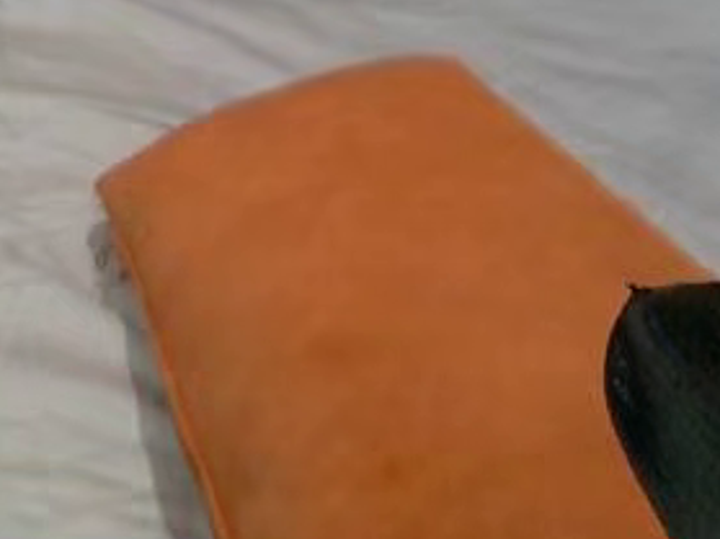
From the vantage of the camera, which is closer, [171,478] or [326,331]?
[326,331]

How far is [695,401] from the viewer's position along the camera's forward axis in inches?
3.54

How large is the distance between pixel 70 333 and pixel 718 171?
39.1 cm

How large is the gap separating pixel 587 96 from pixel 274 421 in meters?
0.456

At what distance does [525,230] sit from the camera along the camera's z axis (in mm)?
400

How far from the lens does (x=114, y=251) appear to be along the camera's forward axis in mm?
582

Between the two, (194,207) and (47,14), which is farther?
(47,14)

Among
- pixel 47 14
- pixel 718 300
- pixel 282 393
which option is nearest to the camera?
pixel 718 300

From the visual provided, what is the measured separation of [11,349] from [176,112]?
0.260 meters

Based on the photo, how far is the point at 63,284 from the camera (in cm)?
55.7

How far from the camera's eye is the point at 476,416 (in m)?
0.318

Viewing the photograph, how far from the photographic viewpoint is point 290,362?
1.213 feet

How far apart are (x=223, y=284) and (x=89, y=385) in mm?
109

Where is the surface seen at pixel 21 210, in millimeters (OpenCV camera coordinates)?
(-206, -36, 617)

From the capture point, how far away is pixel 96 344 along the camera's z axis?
1.693ft

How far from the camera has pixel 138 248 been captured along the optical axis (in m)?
0.500

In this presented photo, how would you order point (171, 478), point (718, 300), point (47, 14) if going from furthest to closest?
point (47, 14)
point (171, 478)
point (718, 300)

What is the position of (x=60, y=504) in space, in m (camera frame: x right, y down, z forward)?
(-0.126, 0.099, 0.430)

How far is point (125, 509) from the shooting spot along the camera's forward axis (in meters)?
0.429

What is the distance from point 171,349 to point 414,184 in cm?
12.2

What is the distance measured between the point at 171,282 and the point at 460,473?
19.7 centimetres

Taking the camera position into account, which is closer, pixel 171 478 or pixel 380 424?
pixel 380 424

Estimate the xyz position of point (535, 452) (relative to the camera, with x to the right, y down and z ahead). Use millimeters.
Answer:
(48, 52, 304)
